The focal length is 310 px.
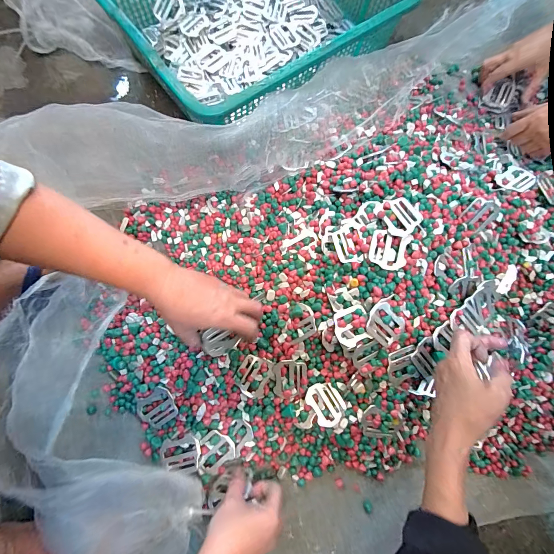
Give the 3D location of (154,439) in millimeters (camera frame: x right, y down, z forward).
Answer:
(-176, 231, 440)

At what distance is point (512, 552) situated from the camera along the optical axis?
0.43m

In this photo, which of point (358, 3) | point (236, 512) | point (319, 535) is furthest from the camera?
point (358, 3)

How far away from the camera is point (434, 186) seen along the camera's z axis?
450 mm

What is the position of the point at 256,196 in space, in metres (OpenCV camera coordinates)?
(-0.034, -0.134, 0.514)

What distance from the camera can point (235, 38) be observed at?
596mm

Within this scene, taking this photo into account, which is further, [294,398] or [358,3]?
[358,3]

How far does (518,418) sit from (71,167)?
2.499ft

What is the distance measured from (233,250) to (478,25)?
2.066 feet

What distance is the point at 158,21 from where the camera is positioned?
1.997 feet

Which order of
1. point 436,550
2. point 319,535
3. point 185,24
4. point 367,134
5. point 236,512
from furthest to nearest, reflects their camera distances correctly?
point 185,24
point 367,134
point 319,535
point 236,512
point 436,550

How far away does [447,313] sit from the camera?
17.65 inches

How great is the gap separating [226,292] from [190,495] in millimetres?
243

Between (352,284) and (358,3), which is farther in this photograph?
(358,3)

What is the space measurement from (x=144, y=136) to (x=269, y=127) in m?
0.22

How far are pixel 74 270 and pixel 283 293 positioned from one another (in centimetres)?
25.9

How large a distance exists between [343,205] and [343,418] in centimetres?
31.2

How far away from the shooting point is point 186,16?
0.59 meters

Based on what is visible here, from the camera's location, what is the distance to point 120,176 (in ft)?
1.53

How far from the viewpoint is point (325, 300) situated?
44.5cm

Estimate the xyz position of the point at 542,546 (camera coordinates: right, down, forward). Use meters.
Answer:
(0.377, 0.382, 0.436)

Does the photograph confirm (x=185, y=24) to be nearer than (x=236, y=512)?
No

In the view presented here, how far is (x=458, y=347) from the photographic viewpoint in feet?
1.13
